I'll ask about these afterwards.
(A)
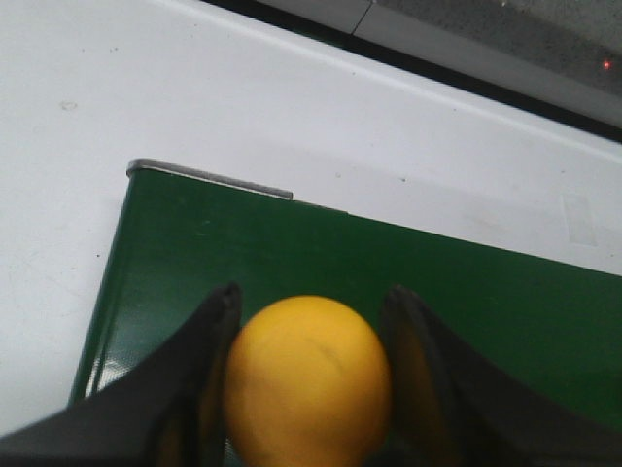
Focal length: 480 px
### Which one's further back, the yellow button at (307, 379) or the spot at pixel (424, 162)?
the spot at pixel (424, 162)

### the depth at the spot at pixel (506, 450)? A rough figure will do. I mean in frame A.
6 centimeters

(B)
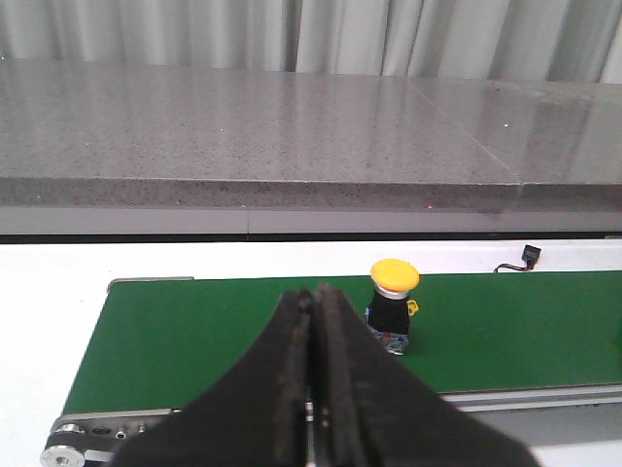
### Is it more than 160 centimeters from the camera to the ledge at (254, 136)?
no

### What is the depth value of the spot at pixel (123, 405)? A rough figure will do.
34 centimeters

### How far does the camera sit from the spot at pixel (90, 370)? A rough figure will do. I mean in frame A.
19 centimeters

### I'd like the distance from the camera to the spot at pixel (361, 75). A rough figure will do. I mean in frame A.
39 centimeters

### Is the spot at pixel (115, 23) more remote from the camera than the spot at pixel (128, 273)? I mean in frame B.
yes

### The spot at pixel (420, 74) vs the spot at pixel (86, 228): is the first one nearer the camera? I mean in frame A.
no

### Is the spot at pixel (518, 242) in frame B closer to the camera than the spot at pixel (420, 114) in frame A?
no

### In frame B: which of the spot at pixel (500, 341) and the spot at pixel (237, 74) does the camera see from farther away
the spot at pixel (237, 74)

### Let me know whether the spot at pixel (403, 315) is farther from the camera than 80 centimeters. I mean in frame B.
no

